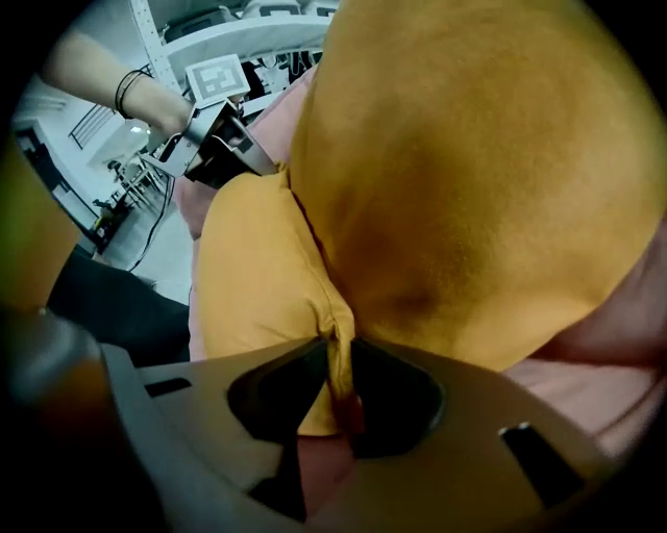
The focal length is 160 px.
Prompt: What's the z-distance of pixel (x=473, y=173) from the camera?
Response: 0.044m.

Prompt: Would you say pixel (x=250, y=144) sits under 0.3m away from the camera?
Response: Yes.

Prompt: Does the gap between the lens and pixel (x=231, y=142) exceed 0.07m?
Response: Yes.

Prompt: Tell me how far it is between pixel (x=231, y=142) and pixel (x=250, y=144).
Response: 0.025m.

